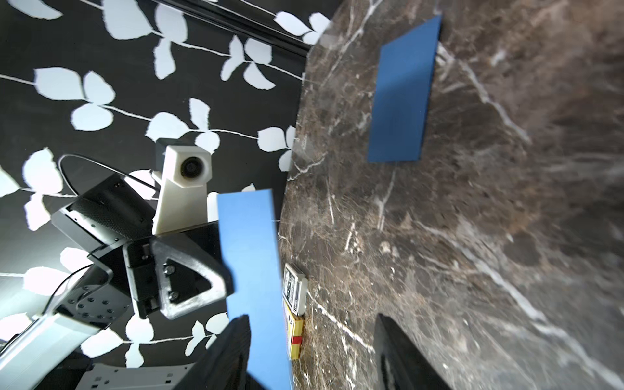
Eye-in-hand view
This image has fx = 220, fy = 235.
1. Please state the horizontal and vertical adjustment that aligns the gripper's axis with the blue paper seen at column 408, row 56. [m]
right 0.095 m; up 0.110 m
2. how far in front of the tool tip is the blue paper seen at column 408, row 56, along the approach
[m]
0.188 m
